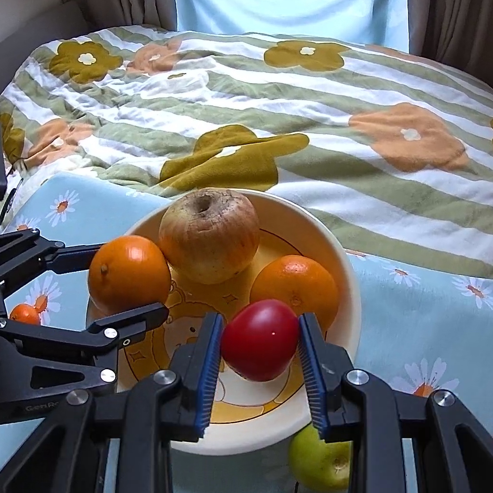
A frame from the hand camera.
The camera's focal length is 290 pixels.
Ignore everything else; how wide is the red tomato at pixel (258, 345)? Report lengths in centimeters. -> approx. 2.7 centimeters
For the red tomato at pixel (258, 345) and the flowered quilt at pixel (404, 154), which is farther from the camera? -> the flowered quilt
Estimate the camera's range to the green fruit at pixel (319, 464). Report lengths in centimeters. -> approx. 12.4 centimeters
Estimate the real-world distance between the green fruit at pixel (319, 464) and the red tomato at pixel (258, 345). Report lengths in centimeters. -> approx. 9.1 centimeters
